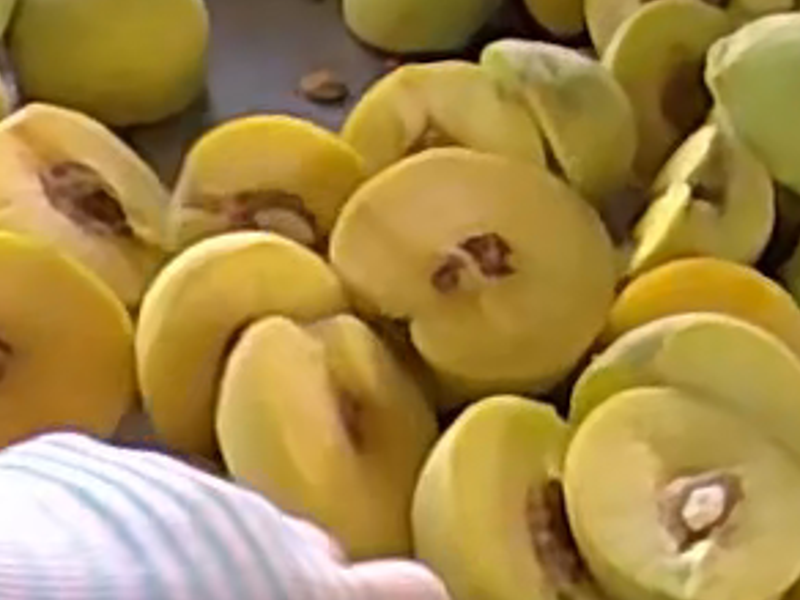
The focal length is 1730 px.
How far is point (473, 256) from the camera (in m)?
0.473
